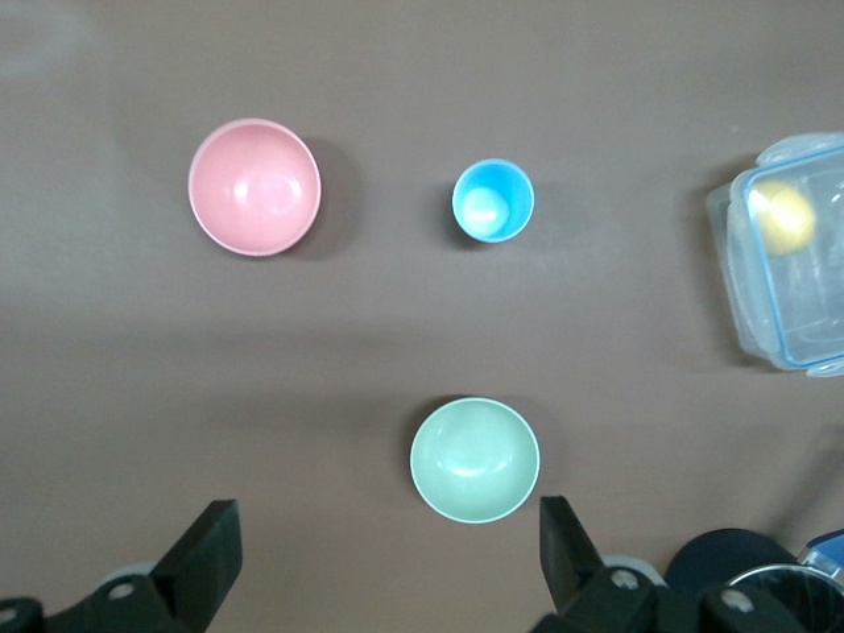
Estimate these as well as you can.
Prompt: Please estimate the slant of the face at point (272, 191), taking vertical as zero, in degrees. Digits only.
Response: 88

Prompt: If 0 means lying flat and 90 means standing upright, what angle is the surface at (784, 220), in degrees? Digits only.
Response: 4

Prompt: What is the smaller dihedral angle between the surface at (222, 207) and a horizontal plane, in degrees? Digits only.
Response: 41

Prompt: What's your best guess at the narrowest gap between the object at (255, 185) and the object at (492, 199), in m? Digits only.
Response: 0.137

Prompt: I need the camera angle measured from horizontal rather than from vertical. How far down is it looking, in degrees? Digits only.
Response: 85

